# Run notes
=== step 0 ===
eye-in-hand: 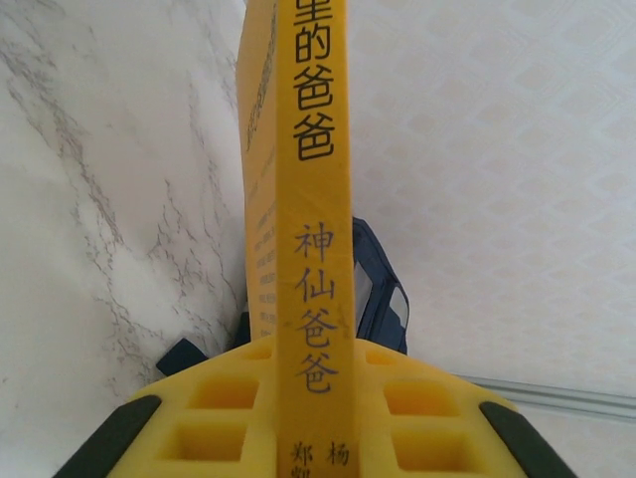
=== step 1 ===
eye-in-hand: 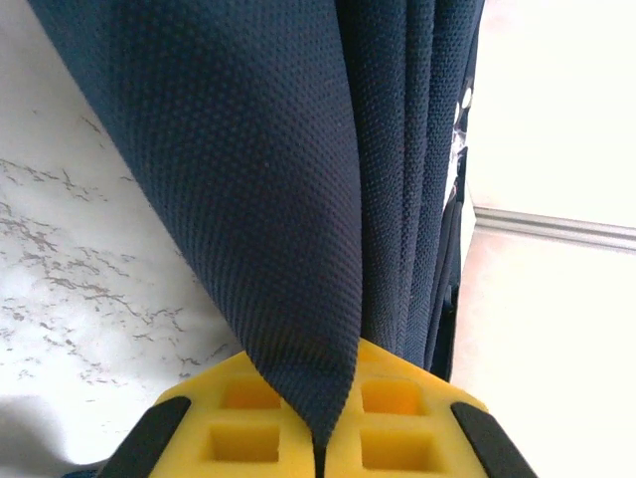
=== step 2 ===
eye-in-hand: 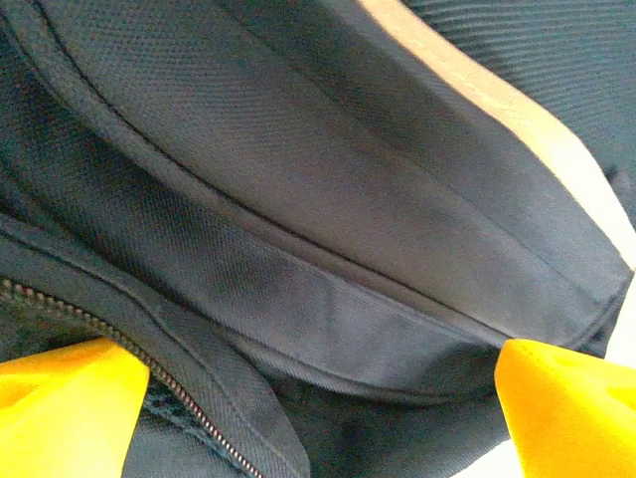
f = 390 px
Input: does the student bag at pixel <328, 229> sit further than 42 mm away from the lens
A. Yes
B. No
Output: A
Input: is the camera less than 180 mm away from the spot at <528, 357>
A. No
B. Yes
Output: B
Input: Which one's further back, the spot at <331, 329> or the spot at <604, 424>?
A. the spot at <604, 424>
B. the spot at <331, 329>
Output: B
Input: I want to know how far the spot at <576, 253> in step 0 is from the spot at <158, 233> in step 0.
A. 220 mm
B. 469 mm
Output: B
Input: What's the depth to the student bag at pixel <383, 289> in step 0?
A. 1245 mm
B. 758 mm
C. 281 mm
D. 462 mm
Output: D
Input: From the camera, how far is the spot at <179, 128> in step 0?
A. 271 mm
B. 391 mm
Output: A
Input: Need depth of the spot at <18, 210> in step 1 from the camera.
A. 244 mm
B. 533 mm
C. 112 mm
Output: C
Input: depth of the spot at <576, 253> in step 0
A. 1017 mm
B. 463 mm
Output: B
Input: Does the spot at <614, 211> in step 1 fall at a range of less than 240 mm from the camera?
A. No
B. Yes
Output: A
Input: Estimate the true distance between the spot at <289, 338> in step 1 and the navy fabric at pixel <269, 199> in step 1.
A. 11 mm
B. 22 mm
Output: B
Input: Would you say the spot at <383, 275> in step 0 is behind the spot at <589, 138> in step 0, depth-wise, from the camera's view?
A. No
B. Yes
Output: B
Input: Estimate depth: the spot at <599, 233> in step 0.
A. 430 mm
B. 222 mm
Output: A
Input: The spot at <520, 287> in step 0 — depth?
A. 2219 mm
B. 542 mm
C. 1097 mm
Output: B
